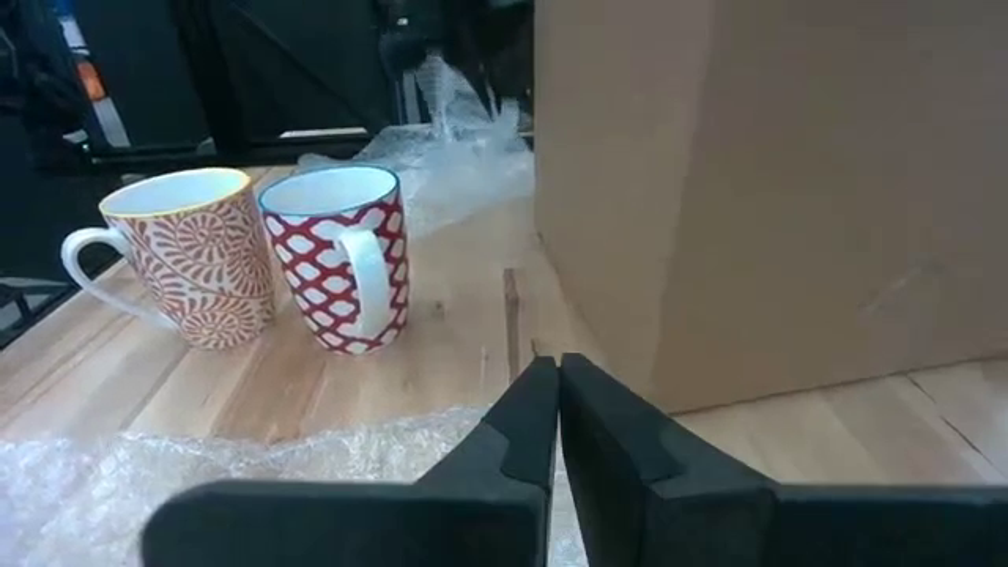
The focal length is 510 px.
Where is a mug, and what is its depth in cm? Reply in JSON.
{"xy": [183, 230], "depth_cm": 29.8}
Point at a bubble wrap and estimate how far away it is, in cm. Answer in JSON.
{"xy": [82, 489], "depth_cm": 25.7}
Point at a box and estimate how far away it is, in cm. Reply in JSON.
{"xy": [772, 133], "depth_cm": 18.5}
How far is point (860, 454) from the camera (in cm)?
25.7
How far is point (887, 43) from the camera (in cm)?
17.1
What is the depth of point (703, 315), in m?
0.240
